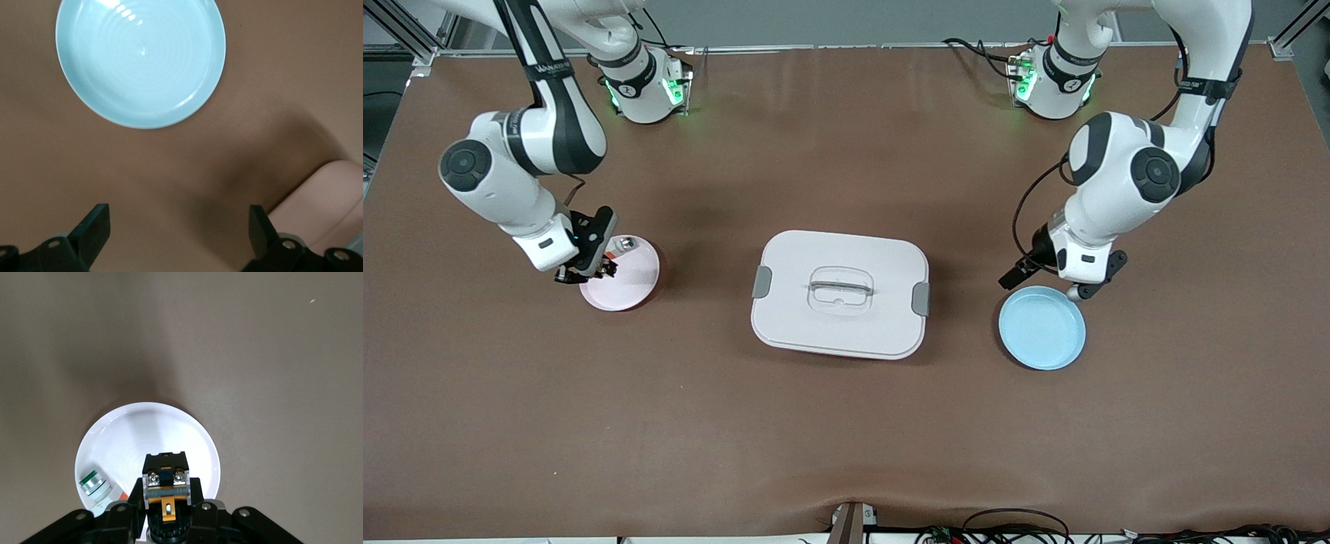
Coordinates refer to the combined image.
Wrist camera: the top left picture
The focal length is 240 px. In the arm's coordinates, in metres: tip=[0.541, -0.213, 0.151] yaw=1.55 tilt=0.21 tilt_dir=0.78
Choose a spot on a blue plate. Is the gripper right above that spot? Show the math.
Blue plate: at (140, 49)
Going straight down, the gripper lands at: (168, 147)
Offset right in the picture ≈ -0.028 m
Offset up in the picture ≈ 0.125 m
Picture right, in the arm's axes = (cos(yaw), sin(yaw)) = (cos(1.55), sin(1.55)) = (0.021, 1.000)
Picture up, in the arm's axes = (-sin(yaw), cos(yaw)) = (-1.000, 0.021)
Move = offset right × picture right + offset up × picture up = -0.028 × (0.021, 1.000) + 0.125 × (-1.000, 0.021) = (-0.126, -0.025) m
Goal = tip + move = (0.541, -0.213) + (-0.126, -0.025) = (0.415, -0.238) m
Distance to move = √((-0.126)² + (-0.025)²) = 0.128 m
Lined up (within 0.02 m)? 0.128 ≥ 0.02, so no
